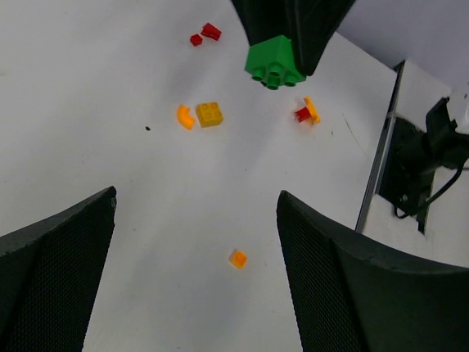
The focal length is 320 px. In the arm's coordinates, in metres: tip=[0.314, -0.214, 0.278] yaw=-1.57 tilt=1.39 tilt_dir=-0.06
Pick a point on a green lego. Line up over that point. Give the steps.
Green lego: pixel (275, 65)
Spot straight below the gripper: (140, 276)
Error right in the image ≈ 0.054 m
Error up in the image ≈ 0.101 m
Image right, in the arm's axes = (cos(yaw), sin(yaw)) = (cos(-1.57), sin(-1.57)) = (0.001, -1.000)
Image up, in the arm's axes = (-sin(yaw), cos(yaw)) = (1.000, 0.001)
Move = error right × image right + error up × image up = 0.054 × (0.001, -1.000) + 0.101 × (1.000, 0.001) = (0.101, -0.054) m
New position = tip + move = (0.314, -0.214) + (0.101, -0.054) = (0.415, -0.268) m
Distance to move = √(0.101² + (-0.054)²) = 0.115 m
Already lined up (within 0.02 m)? 0.115 ≥ 0.02, so no
